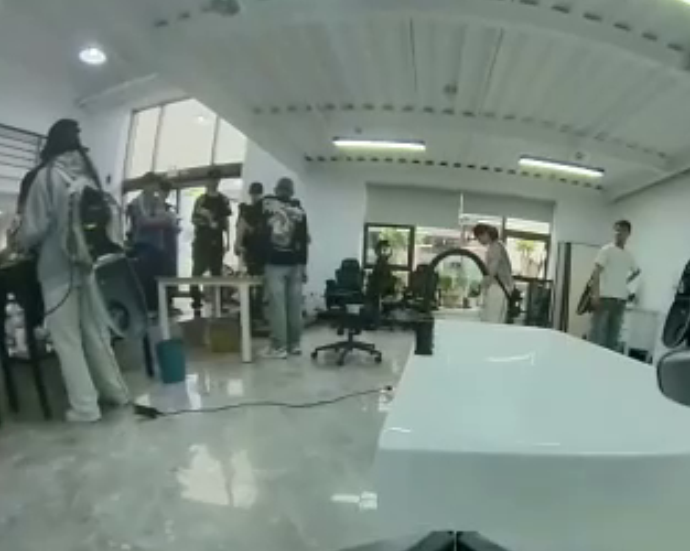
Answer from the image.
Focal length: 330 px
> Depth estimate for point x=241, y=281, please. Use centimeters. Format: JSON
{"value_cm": 305.4}
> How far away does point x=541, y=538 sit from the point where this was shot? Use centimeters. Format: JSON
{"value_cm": 25.0}
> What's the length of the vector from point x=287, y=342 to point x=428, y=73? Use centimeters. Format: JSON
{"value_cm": 301.9}
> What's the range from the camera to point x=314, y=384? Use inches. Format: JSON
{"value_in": 94.4}
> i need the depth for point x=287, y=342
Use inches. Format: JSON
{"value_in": 131.2}
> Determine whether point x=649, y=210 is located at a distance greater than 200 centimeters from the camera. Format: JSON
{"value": true}
